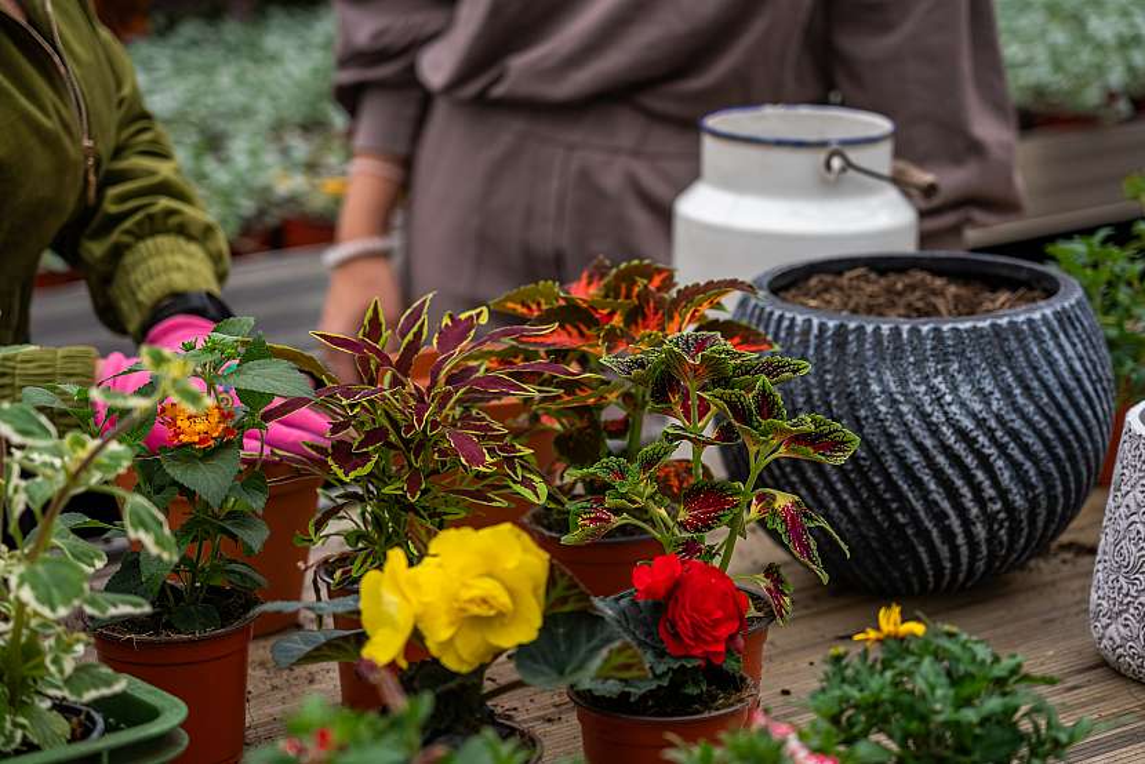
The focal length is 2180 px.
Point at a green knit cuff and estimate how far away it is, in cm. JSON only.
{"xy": [159, 276], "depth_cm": 193.6}
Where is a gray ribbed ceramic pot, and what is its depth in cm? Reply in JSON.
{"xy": [945, 421], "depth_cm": 157.7}
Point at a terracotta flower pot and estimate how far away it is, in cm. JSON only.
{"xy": [277, 544], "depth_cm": 157.7}
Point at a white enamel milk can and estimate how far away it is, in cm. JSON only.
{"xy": [791, 191], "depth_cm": 195.2}
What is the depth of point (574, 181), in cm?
251.3
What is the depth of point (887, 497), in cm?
159.6
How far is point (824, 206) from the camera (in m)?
1.952
